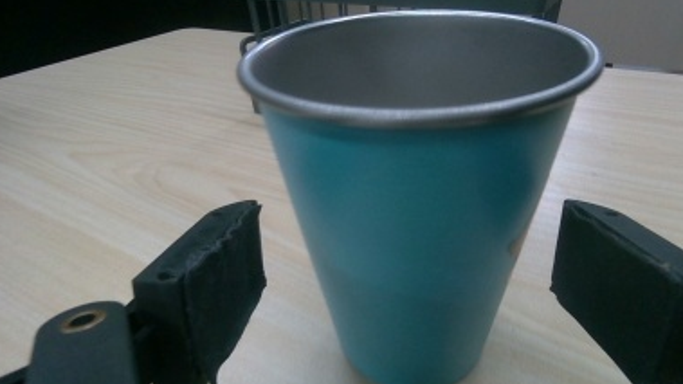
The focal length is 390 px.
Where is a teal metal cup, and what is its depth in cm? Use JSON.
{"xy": [417, 100], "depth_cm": 13.6}
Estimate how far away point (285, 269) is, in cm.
19.2
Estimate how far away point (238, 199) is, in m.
0.243
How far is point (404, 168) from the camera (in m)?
0.074
